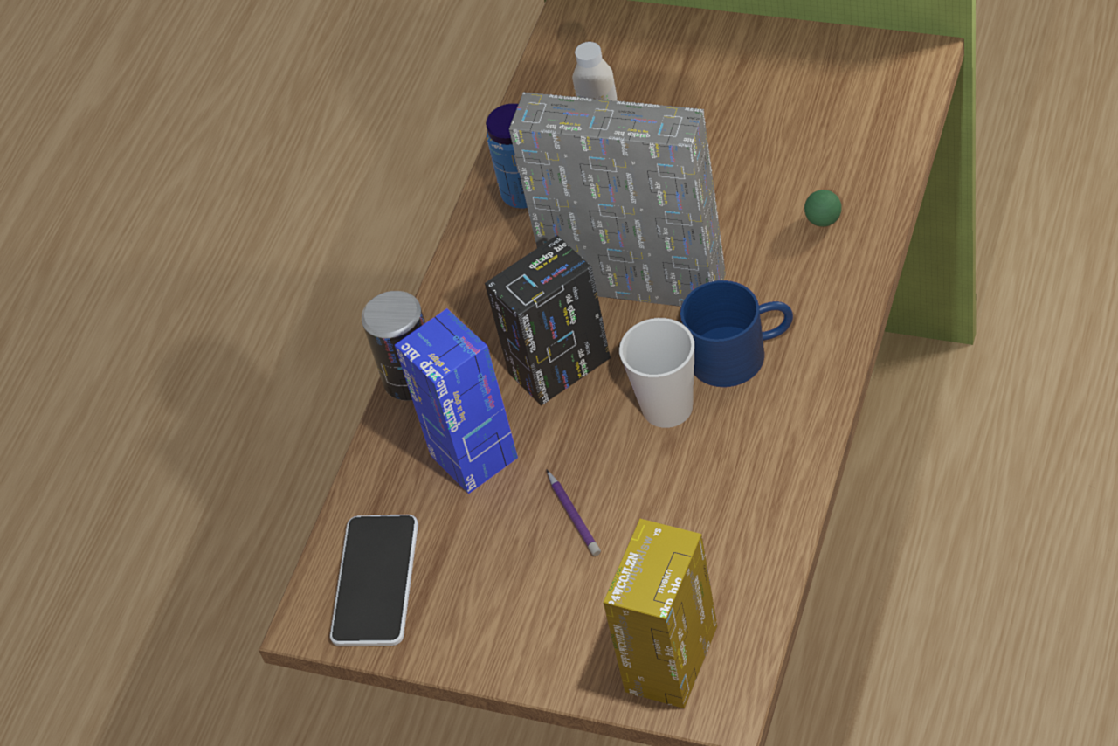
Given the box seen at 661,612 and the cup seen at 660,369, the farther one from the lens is the cup.
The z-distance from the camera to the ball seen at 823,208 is 2.57 m.
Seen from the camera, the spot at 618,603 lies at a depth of 2.13 m.
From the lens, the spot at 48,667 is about 3.12 m away.
